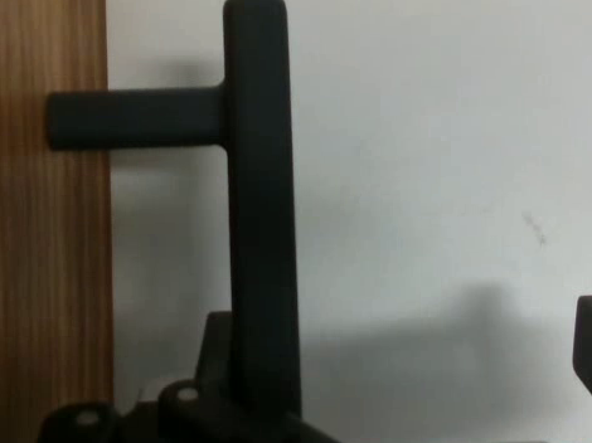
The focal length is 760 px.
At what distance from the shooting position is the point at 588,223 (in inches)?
8.35

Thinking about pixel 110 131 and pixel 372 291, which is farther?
pixel 372 291

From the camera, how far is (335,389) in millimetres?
210

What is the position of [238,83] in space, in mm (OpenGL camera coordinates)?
(-12, 29, -159)

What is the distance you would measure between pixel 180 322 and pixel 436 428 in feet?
0.249

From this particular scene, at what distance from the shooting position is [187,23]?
222 mm

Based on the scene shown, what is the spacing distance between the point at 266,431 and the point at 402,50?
135mm

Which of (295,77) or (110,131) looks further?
(295,77)

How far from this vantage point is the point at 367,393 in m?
0.210

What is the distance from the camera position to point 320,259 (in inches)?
8.43

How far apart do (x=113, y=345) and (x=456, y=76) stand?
0.123 m

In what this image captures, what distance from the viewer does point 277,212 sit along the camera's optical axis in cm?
15.6

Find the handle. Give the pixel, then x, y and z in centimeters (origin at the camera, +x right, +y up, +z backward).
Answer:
(258, 185), at (-0.8, 0.7, -15.6)

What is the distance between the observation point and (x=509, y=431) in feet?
0.679

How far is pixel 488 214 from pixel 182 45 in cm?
10.0

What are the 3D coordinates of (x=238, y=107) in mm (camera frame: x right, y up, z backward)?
(-12, 24, -158)

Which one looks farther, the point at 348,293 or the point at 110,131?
the point at 348,293

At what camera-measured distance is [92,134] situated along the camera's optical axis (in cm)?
16.6
